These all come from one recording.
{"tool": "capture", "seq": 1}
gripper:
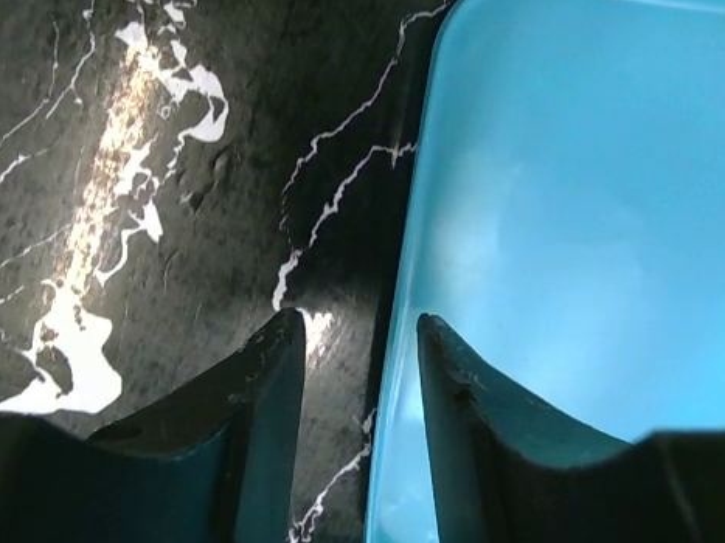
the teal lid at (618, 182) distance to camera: 156mm
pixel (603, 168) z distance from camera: 154mm
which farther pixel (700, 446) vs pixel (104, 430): pixel (104, 430)
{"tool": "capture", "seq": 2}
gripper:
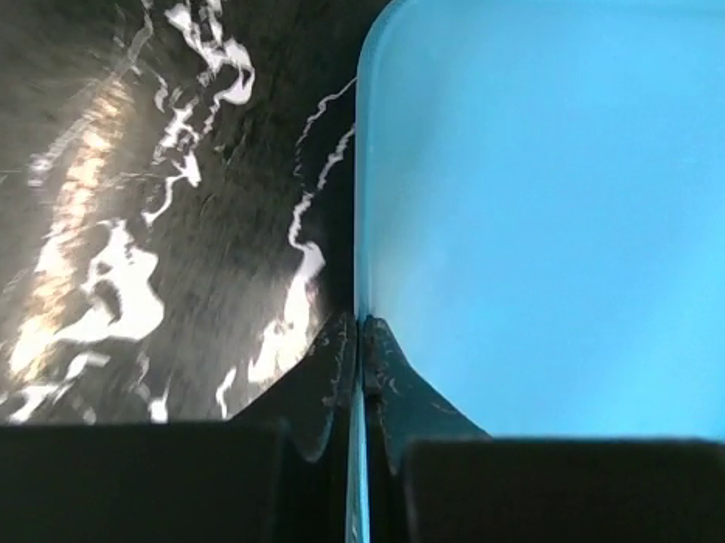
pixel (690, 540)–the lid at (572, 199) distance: 159mm
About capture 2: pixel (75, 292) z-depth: 189mm
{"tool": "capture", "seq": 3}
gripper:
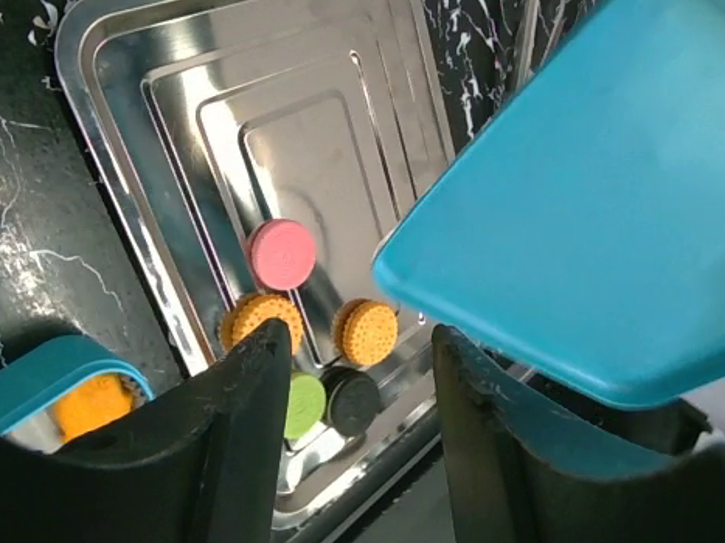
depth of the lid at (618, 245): 230mm
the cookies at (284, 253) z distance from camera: 384mm
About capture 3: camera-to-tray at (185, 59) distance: 330mm
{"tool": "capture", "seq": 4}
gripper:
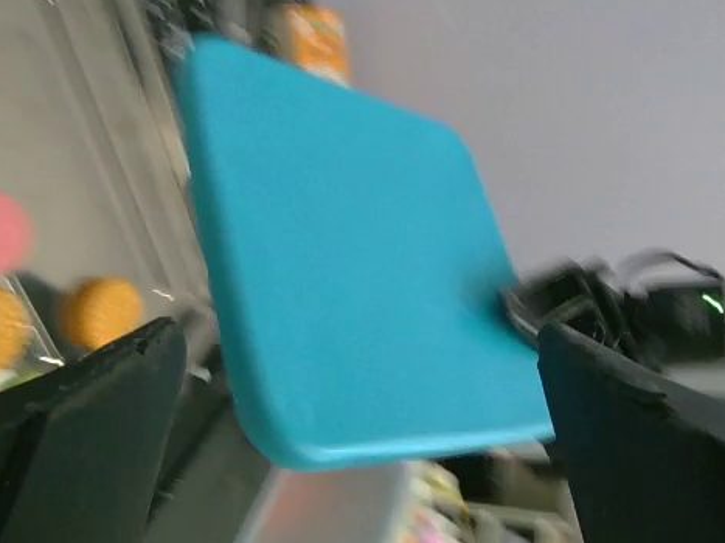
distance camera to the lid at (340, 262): 214mm
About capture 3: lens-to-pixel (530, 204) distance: 210mm
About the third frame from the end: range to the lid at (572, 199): 179mm
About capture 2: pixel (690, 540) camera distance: 31mm
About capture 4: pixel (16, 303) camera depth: 314mm
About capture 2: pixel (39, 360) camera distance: 194mm
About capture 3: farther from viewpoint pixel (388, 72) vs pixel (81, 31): pixel (388, 72)
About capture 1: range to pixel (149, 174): 145mm
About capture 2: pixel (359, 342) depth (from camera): 127mm
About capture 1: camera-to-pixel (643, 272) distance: 167mm
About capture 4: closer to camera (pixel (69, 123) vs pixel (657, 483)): pixel (657, 483)
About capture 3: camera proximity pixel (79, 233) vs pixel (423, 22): pixel (79, 233)
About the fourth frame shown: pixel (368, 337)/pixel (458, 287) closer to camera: pixel (368, 337)
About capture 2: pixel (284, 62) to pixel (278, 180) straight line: 36mm
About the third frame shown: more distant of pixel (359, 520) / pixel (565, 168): pixel (359, 520)
